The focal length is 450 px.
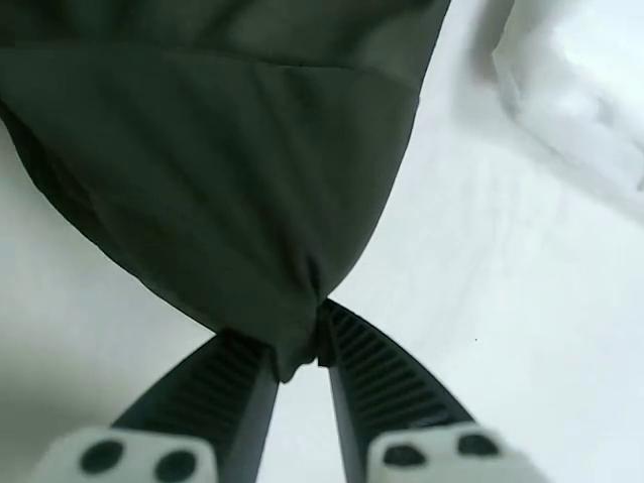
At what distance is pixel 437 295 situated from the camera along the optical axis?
0.198m

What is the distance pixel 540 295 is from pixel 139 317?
0.173 metres

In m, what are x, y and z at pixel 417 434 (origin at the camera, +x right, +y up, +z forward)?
(0.016, -0.032, 0.076)

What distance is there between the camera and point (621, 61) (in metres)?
0.159

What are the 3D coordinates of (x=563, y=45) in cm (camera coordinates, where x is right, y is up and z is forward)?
(8.4, 6.8, 15.6)

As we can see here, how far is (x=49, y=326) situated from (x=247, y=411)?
0.140 m

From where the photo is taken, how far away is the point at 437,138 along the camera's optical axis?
18.8 cm

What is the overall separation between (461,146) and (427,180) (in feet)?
0.066

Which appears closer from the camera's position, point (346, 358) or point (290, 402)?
point (346, 358)

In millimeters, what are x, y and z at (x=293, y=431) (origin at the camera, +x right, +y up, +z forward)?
(-13, -84, 203)

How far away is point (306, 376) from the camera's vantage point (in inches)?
7.87

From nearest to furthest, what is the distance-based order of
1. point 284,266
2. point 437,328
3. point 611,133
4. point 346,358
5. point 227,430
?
point 227,430, point 346,358, point 284,266, point 611,133, point 437,328

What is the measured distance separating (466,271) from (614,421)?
0.106 m

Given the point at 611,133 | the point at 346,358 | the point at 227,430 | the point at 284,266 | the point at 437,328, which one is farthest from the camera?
the point at 437,328

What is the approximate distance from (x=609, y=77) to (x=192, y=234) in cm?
15.3

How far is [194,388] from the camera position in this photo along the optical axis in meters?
0.092

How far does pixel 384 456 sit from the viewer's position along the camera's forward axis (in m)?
0.073

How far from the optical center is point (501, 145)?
190 millimetres

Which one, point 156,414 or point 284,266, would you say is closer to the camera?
point 156,414

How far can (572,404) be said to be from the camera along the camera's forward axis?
8.28 inches

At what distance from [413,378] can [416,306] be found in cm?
10.6

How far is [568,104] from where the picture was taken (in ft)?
0.530
